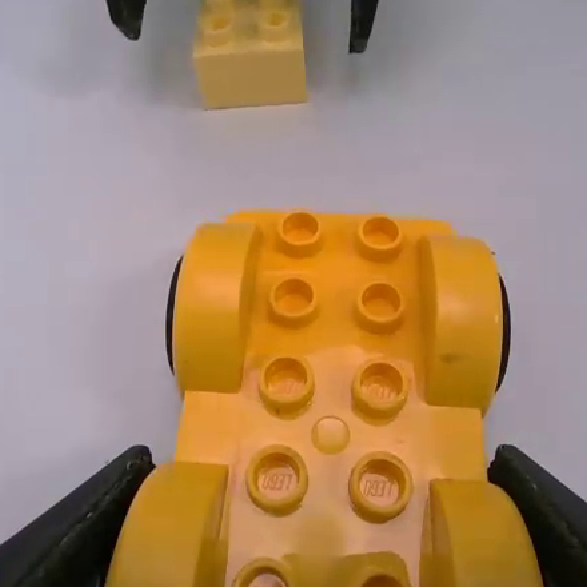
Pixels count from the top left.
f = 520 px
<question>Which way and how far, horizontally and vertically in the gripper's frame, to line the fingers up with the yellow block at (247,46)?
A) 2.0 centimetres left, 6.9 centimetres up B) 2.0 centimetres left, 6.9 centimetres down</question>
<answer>A</answer>
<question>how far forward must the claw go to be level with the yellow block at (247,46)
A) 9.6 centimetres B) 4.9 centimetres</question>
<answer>A</answer>
